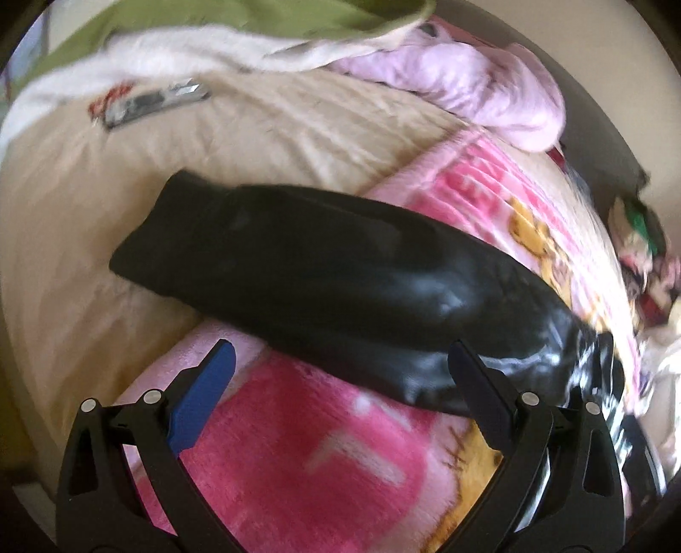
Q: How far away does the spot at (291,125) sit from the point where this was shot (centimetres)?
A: Looks like 26.6 cm.
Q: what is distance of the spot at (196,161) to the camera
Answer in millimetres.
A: The camera is 200 mm from the spot at (196,161).
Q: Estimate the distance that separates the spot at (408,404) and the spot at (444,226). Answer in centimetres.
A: ~15.0 cm
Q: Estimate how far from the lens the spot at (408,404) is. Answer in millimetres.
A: Approximately 143 mm.
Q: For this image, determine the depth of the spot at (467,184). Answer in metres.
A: 0.300 m or so.
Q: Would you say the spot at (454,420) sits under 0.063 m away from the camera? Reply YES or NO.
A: NO.
